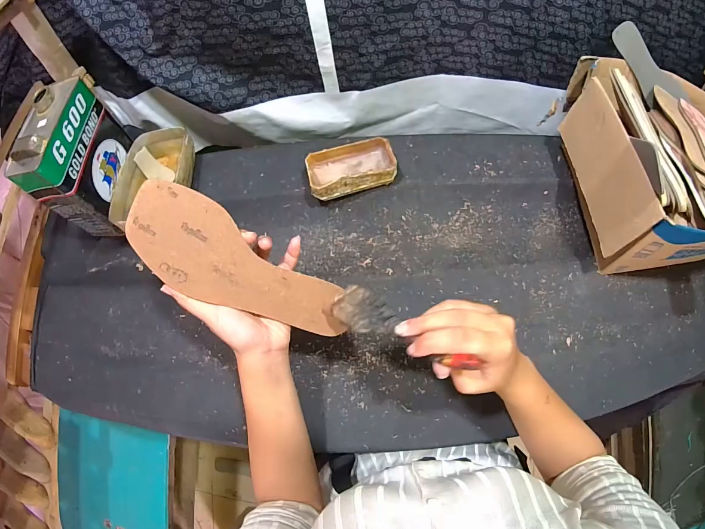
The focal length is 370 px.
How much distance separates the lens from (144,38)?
51.8 centimetres

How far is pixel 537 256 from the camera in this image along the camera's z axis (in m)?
0.50

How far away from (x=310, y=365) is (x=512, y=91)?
679 mm

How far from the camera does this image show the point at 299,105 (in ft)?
2.31

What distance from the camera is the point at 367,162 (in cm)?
55.0

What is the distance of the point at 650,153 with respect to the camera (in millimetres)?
296

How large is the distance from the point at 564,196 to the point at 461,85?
1.094ft

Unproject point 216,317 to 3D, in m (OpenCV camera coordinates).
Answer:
(-0.122, 0.049, 0.314)

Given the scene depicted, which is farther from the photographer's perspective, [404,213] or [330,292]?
[404,213]

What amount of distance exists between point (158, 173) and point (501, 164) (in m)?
0.59

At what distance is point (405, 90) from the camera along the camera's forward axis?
711 millimetres

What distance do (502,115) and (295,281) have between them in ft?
2.23

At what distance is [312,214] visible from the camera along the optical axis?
0.56 m

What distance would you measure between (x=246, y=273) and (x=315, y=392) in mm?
202

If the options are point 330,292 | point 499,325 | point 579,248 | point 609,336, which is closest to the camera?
point 499,325

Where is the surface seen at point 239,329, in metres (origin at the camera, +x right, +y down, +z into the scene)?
(-0.102, 0.058, 0.317)

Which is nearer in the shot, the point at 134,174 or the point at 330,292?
the point at 330,292

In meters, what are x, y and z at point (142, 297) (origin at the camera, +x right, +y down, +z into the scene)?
(-0.338, 0.058, 0.522)

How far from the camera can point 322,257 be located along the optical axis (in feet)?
1.77

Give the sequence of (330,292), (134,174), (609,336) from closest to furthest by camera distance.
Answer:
(330,292)
(609,336)
(134,174)

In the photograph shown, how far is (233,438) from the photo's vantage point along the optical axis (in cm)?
43.5

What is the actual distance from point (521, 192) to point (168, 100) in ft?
2.64

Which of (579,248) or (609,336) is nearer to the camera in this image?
(609,336)
